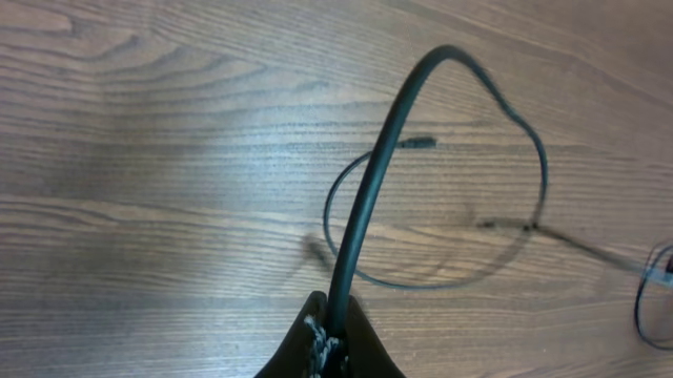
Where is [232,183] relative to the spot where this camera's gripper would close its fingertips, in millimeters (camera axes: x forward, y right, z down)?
(181, -84, -39)

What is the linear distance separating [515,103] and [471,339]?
26.9 cm

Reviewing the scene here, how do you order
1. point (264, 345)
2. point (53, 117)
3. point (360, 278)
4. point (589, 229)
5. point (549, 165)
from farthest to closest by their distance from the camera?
point (589, 229) > point (549, 165) > point (360, 278) > point (264, 345) > point (53, 117)

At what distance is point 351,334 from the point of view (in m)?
0.068

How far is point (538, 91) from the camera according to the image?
1.278ft

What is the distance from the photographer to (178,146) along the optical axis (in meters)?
0.259

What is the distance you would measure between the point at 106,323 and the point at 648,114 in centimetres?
66.9

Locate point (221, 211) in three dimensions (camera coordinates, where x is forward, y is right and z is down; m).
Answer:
(0.274, -0.093, 0.017)

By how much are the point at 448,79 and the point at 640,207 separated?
0.368 metres

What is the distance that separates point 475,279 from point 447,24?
0.271m

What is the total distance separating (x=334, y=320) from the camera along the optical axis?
0.075m

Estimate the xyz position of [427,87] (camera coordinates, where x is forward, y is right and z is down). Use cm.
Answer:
(33.5, 8.8, -10.1)

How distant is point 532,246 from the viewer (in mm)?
404

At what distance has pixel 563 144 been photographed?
16.14 inches

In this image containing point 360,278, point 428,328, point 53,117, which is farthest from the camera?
point 428,328

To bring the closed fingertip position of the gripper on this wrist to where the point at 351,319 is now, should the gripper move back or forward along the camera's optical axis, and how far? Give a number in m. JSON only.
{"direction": "back", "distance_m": 0.020}

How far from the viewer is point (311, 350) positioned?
0.208 ft

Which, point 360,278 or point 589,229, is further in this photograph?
point 589,229

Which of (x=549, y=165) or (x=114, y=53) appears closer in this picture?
(x=114, y=53)

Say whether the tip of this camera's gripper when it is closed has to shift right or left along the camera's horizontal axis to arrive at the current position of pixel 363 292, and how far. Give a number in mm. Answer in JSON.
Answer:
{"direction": "right", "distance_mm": 26}

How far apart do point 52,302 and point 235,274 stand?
124mm

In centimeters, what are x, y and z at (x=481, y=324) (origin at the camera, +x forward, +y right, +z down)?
(38.4, 16.2, 15.3)

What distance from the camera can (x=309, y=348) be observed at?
64mm

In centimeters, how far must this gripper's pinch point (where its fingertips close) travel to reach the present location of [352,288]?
23.5

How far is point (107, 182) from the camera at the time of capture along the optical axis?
244 millimetres

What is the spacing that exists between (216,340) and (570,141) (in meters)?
0.447

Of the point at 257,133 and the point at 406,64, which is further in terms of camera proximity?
the point at 406,64
